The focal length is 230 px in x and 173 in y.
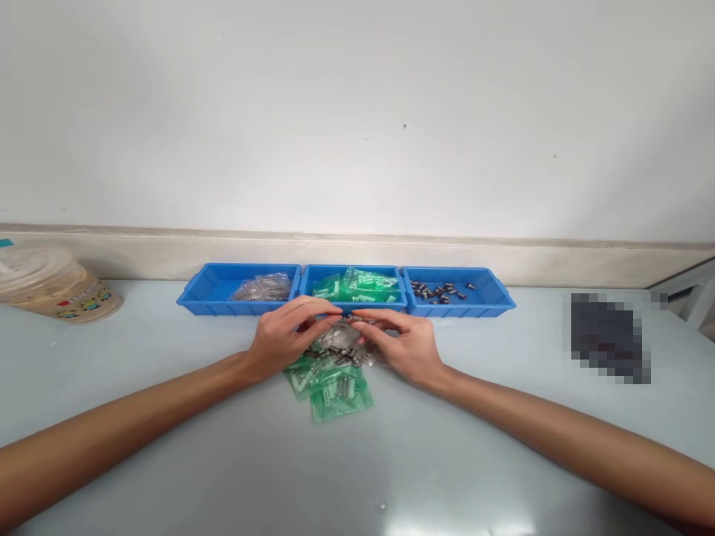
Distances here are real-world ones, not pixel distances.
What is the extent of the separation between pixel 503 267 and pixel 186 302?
0.481m

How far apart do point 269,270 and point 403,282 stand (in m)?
0.212

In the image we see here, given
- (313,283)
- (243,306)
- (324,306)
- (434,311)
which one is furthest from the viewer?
(313,283)

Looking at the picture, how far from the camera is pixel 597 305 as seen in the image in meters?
0.435

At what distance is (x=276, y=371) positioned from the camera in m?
0.259

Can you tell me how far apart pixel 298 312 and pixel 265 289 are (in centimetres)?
12.7

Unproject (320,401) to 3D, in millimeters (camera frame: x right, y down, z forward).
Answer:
(-40, 192, 256)

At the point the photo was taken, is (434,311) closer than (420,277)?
Yes

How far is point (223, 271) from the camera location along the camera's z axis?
1.199 ft

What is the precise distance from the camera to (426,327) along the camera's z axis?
0.818 feet

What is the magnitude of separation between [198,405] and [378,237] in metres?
0.320

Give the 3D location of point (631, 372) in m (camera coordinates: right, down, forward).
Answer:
(0.341, 0.171, 0.295)

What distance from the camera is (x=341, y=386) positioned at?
270 mm

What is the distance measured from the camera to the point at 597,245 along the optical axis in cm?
36.2

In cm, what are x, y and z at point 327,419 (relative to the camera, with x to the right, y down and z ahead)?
(-3.0, 20.5, 24.3)

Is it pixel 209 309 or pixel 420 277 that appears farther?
pixel 420 277

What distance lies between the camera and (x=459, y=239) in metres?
0.347

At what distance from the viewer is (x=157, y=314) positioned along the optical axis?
386 millimetres

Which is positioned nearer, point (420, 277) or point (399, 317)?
point (399, 317)

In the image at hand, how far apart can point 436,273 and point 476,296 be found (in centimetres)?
8.5

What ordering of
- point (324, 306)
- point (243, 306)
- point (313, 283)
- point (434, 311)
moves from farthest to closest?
1. point (313, 283)
2. point (434, 311)
3. point (243, 306)
4. point (324, 306)

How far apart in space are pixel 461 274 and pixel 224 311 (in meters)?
0.372

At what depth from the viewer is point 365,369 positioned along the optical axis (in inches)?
11.37
